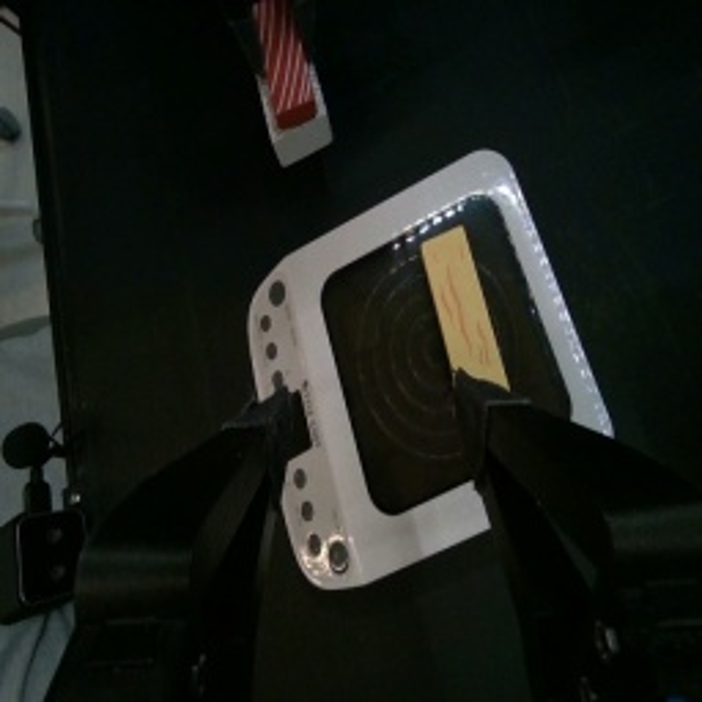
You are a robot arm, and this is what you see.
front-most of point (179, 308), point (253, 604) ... point (253, 604)
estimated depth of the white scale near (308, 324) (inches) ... 10.2
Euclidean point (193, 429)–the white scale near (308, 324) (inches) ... 3.6
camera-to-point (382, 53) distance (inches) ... 11.8
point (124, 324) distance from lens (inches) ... 11.7
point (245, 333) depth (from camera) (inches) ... 10.9
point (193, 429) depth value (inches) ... 10.8
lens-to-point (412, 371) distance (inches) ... 9.6
